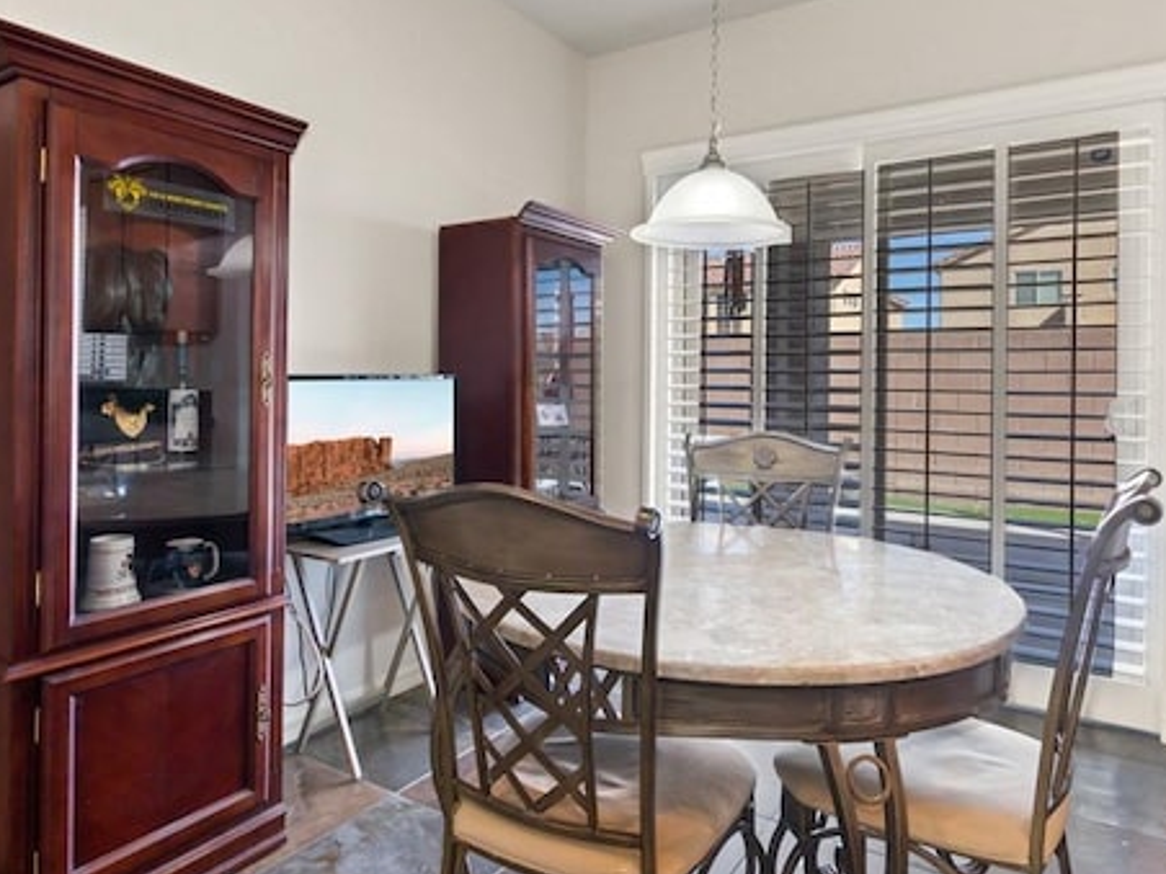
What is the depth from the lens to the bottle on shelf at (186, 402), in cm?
205.1
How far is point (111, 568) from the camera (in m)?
1.82
